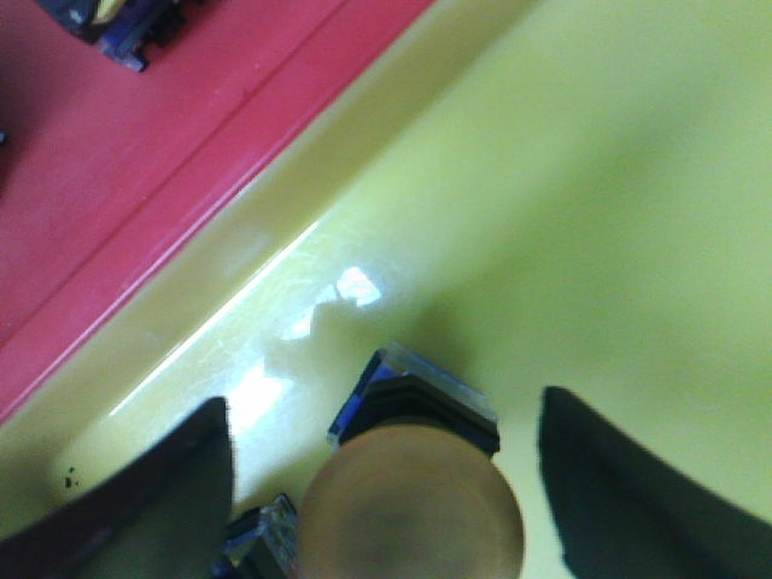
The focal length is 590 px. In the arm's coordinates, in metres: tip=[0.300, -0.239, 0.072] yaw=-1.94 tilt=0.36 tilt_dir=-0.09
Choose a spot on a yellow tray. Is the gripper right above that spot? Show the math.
Yellow tray: at (532, 202)
Going straight down, the gripper lands at: (415, 380)
Error right in the picture ≈ 0.035 m
Error up in the picture ≈ 0.050 m
Picture right, in the arm's axes = (cos(yaw), sin(yaw)) = (cos(-1.94), sin(-1.94)) = (-0.361, -0.933)
Picture up, in the arm's axes = (-sin(yaw), cos(yaw)) = (0.933, -0.361)
Move = error right × picture right + error up × picture up = 0.035 × (-0.361, -0.933) + 0.050 × (0.933, -0.361) = (0.034, -0.051) m
Target = tip + move = (0.300, -0.239) + (0.034, -0.051) = (0.334, -0.290) m
Length of the move = √(0.034² + (-0.051)²) = 0.061 m
Lined up (within 0.02 m)? 0.061 ≥ 0.02, so no
